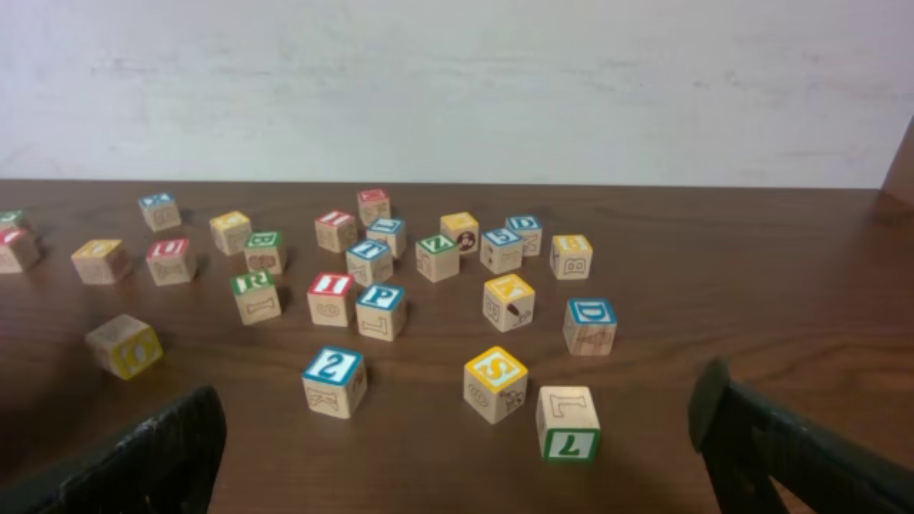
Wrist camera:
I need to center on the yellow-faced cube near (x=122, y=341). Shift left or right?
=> Left.
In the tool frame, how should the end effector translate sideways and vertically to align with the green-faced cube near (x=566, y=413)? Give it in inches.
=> Right: 2.5 in, down: 4.6 in.
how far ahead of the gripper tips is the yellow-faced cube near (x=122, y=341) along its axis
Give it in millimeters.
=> 184 mm.
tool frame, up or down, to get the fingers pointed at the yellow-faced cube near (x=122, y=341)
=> Down.
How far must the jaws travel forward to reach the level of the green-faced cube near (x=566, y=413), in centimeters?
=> 12.8 cm.
